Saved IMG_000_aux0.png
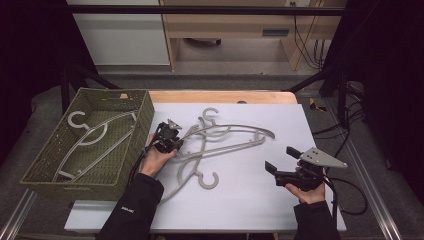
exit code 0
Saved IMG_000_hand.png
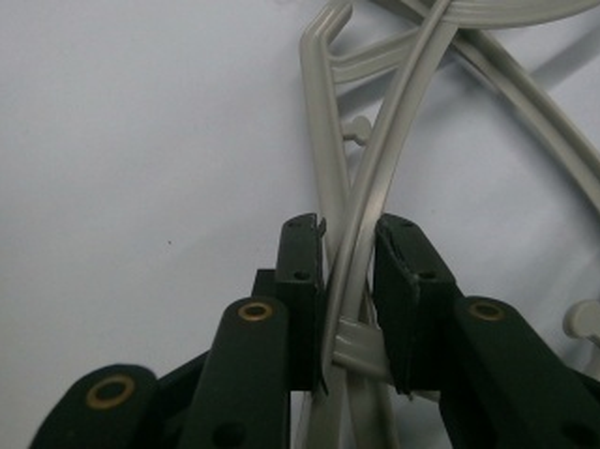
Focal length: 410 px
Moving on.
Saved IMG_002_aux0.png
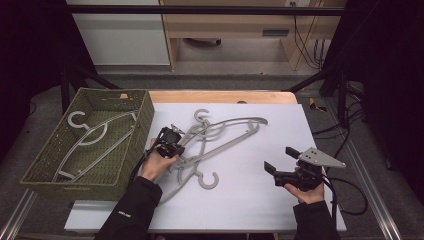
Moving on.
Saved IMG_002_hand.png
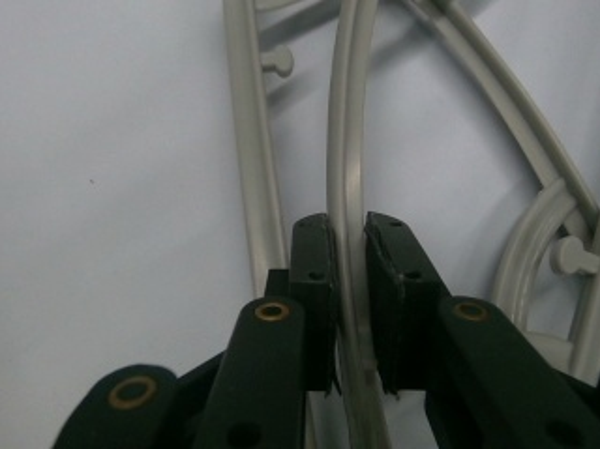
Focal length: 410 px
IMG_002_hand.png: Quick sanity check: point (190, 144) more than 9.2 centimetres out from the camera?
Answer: yes
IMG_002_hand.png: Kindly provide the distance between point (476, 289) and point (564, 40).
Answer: The 3D distance between point (476, 289) and point (564, 40) comes to 9.6 centimetres.
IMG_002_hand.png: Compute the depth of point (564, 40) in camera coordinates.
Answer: The camera's distance to point (564, 40) comes out to 14.1 centimetres.
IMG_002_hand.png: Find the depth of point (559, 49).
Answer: Looking through the camera, point (559, 49) is about 14.0 centimetres away.
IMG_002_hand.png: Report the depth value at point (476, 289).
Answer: Point (476, 289) has a depth from the camera of 11.9 centimetres.
